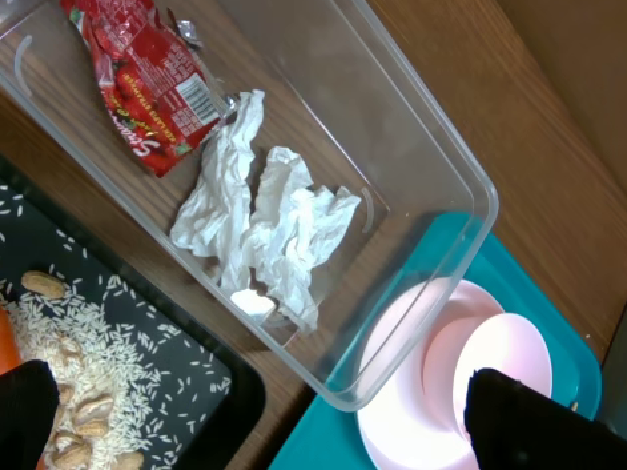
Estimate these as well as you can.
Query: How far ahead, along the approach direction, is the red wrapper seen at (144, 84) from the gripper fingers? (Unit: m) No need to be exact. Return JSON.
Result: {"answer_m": 0.22}
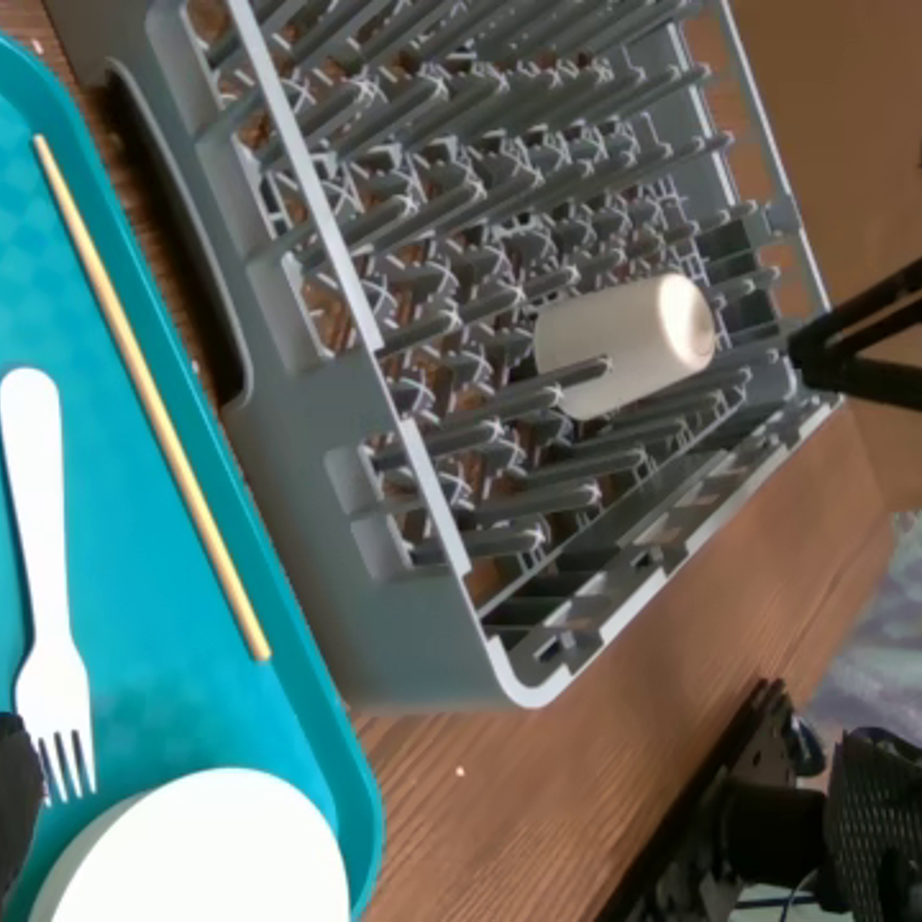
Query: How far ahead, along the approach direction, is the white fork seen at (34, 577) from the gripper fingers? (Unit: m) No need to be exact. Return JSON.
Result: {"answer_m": 0.18}
